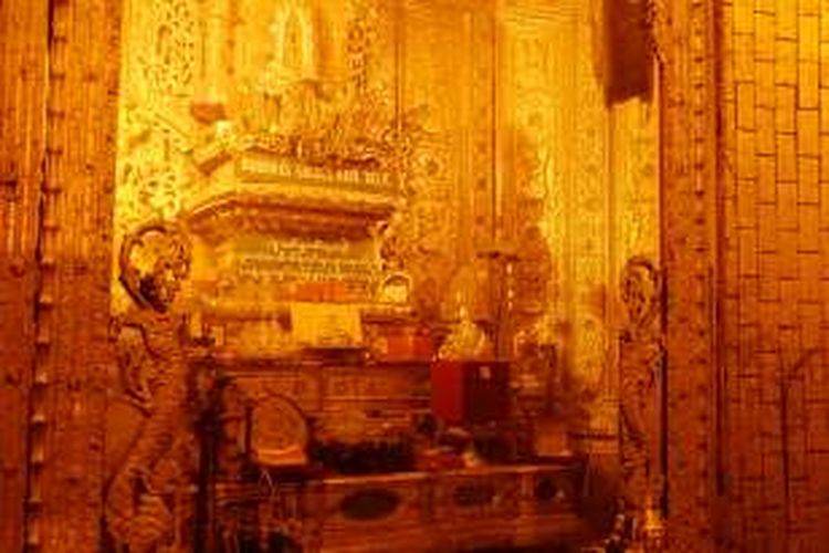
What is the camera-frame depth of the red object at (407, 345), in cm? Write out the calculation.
Edge pixels: (386, 344), (433, 344)
True span across the view ≈ 35.4 cm
Span in pixels = 433 - 386 = 47 px
Focal length ≈ 1060 px
Distance from the camera = focal length * true span / span in pixels = 1060 * 35.4 / 47 = 798.4 cm
